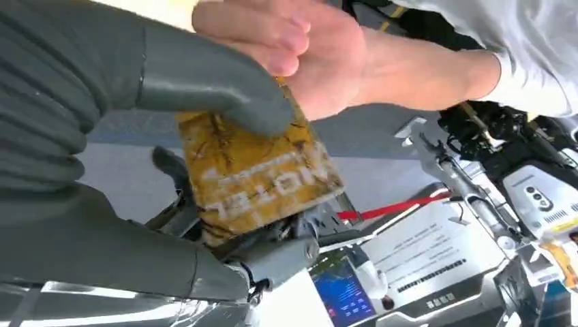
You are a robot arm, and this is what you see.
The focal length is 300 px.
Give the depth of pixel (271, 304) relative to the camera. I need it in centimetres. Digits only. 306
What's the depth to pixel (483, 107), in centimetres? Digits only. 167
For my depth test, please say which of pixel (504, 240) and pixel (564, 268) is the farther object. pixel (504, 240)
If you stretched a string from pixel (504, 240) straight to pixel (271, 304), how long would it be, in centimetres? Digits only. 226
